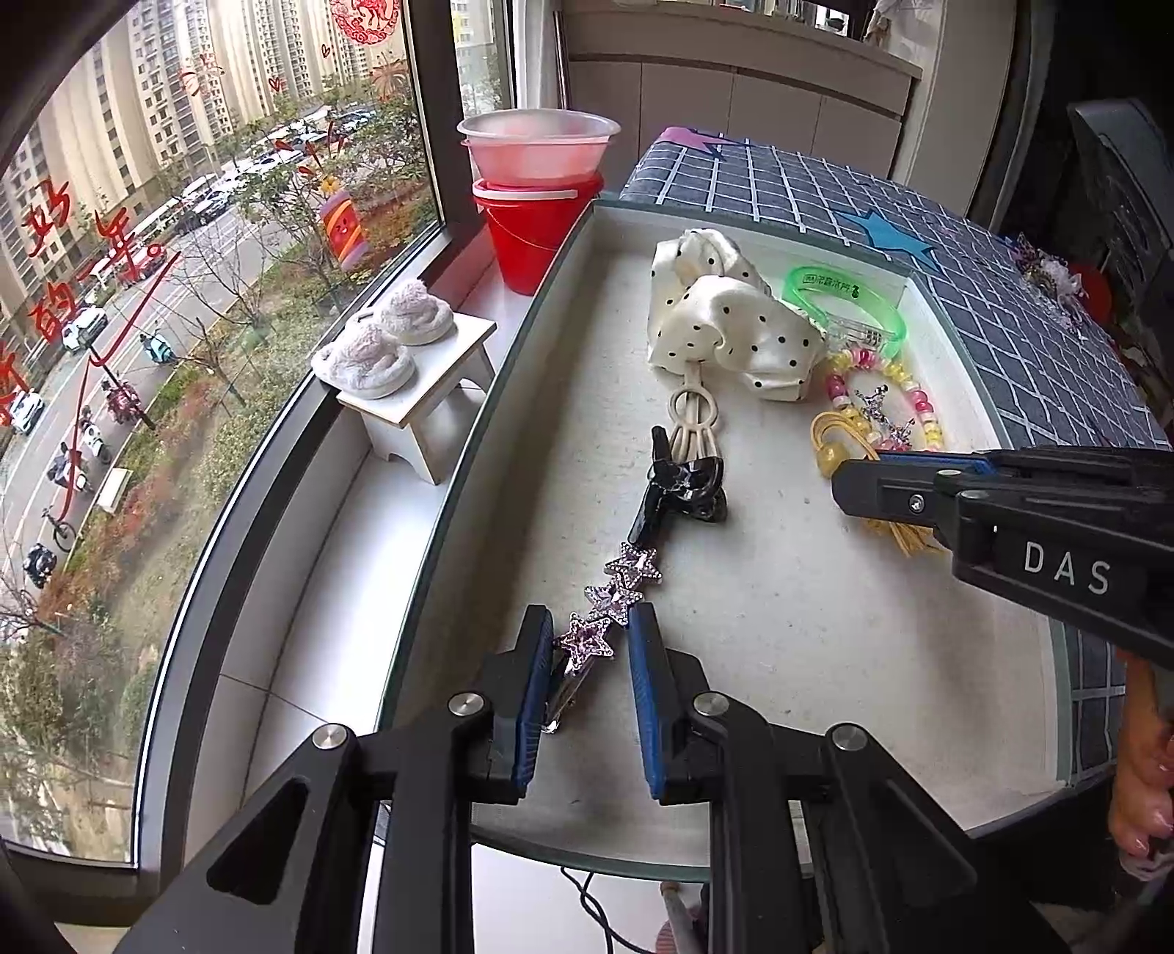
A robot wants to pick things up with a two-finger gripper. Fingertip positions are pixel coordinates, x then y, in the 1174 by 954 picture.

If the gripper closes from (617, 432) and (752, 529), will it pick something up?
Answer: Yes

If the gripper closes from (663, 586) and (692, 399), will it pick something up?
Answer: No

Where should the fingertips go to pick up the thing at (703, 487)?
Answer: [[593, 443], [759, 542]]

